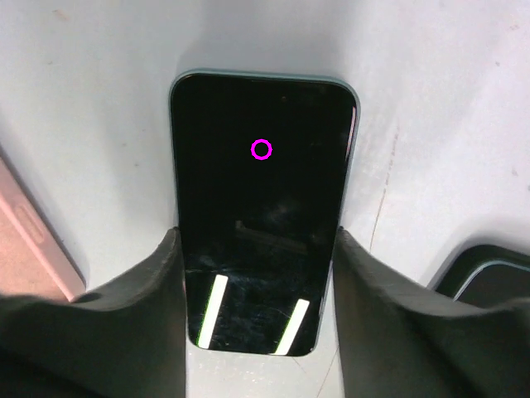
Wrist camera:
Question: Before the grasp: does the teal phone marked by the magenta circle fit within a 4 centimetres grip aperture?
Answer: No

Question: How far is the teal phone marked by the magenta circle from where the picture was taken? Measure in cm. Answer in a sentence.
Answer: The estimated depth of the teal phone marked by the magenta circle from the camera is 12.9 centimetres.

